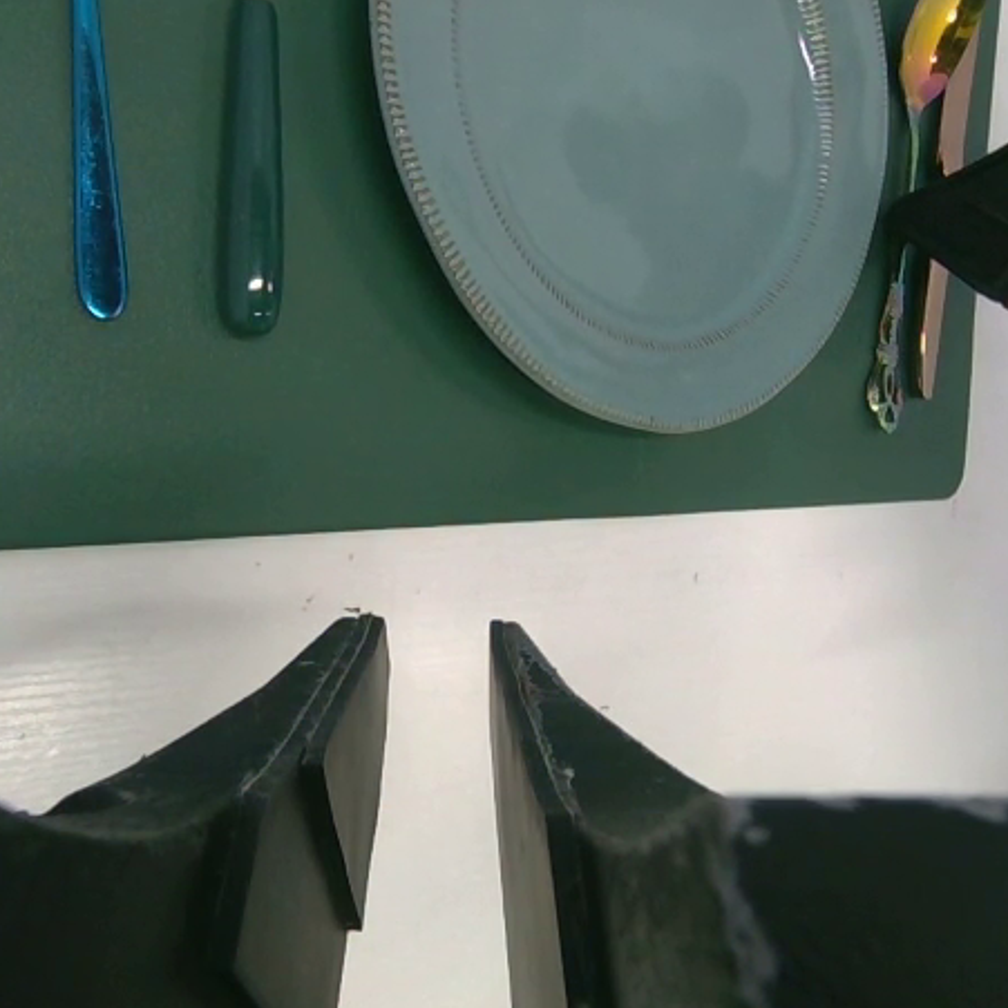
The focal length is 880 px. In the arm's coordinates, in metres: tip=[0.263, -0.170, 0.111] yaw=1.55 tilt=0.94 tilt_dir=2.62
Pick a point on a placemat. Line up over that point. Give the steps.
Placemat: pixel (39, 425)
Where the gripper would land: (233, 561)
Gap right in the image ≈ -0.048 m
Gap up in the image ≈ 0.036 m
Image right, in the arm's axes = (cos(yaw), sin(yaw)) = (cos(1.55), sin(1.55)) = (0.021, 1.000)
Image up, in the arm's axes = (-sin(yaw), cos(yaw)) = (-1.000, 0.021)
Move = gap right * image right + gap up * image up = -0.048 * (0.021, 1.000) + 0.036 * (-1.000, 0.021) = (-0.037, -0.047) m
Target = tip + move = (0.263, -0.170) + (-0.037, -0.047) = (0.226, -0.217) m
Length of the move = sqrt((-0.037)^2 + (-0.047)^2) = 0.060 m
Lined up before moving (within 0.02 m)? 0.060 >= 0.02, so no
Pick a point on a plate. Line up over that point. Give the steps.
Plate: pixel (640, 170)
Where the gripper would land: (233, 561)
Gap right in the image ≈ 0.135 m
Gap up in the image ≈ 0.123 m
Image right, in the arm's axes = (cos(yaw), sin(yaw)) = (cos(1.55), sin(1.55)) = (0.021, 1.000)
Image up, in the arm's axes = (-sin(yaw), cos(yaw)) = (-1.000, 0.021)
Move = gap right * image right + gap up * image up = 0.135 * (0.021, 1.000) + 0.123 * (-1.000, 0.021) = (-0.120, 0.138) m
Target = tip + move = (0.263, -0.170) + (-0.120, 0.138) = (0.143, -0.032) m
Length of the move = sqrt((-0.120)^2 + 0.138^2) = 0.183 m
Lined up before moving (within 0.02 m)? 0.183 >= 0.02, so no
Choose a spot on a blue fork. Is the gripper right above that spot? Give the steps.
Blue fork: pixel (99, 246)
Where the gripper would land: (233, 561)
Gap right in the image ≈ -0.034 m
Gap up in the image ≈ 0.078 m
Image right, in the arm's axes = (cos(yaw), sin(yaw)) = (cos(1.55), sin(1.55)) = (0.021, 1.000)
Image up, in the arm's axes = (-sin(yaw), cos(yaw)) = (-1.000, 0.021)
Move = gap right * image right + gap up * image up = -0.034 * (0.021, 1.000) + 0.078 * (-1.000, 0.021) = (-0.079, -0.032) m
Target = tip + move = (0.263, -0.170) + (-0.079, -0.032) = (0.184, -0.202) m
Length of the move = sqrt((-0.079)^2 + (-0.032)^2) = 0.085 m
Lined up (within 0.02 m)? 0.085 >= 0.02, so no
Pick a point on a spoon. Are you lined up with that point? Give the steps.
Spoon: pixel (937, 41)
Where the gripper would land: (233, 561)
Gap right in the image ≈ 0.283 m
Gap up in the image ≈ 0.194 m
Image right, in the arm's axes = (cos(yaw), sin(yaw)) = (cos(1.55), sin(1.55)) = (0.021, 1.000)
Image up, in the arm's axes = (-sin(yaw), cos(yaw)) = (-1.000, 0.021)
Move = gap right * image right + gap up * image up = 0.283 * (0.021, 1.000) + 0.194 * (-1.000, 0.021) = (-0.188, 0.287) m
Target = tip + move = (0.263, -0.170) + (-0.188, 0.287) = (0.075, 0.117) m
Length of the move = sqrt((-0.188)^2 + 0.287^2) = 0.343 m
Lined up (within 0.02 m)? 0.343 >= 0.02, so no
